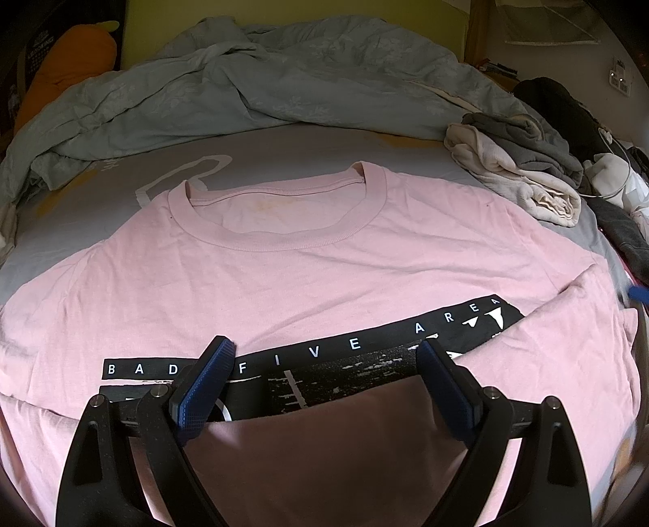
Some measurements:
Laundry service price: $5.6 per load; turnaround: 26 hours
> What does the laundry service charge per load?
$5.6 per load
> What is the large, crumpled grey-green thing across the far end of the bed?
A blanket or duvet
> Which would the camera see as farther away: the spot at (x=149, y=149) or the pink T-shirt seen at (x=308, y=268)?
the spot at (x=149, y=149)
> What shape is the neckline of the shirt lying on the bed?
Round crew neck
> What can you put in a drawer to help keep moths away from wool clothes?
Cedar blocks or lavender sachets
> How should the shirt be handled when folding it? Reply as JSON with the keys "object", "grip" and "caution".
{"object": "pink T-shirt", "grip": "pinch the fabric gently at the edges", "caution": "smooth out wrinkles and avoid scraping the printed design"}
